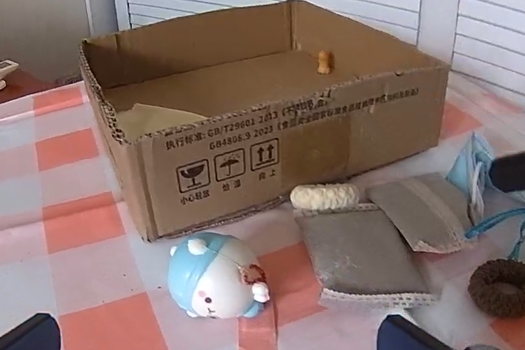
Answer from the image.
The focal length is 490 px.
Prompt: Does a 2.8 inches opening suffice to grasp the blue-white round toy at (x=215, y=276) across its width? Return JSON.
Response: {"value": true}

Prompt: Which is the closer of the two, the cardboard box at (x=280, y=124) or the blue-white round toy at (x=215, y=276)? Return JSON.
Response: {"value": "blue-white round toy"}

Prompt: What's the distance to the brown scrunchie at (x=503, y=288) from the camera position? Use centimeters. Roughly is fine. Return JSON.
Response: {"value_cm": 24}

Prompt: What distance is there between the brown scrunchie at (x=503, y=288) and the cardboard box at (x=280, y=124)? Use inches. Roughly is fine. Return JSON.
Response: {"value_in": 6}

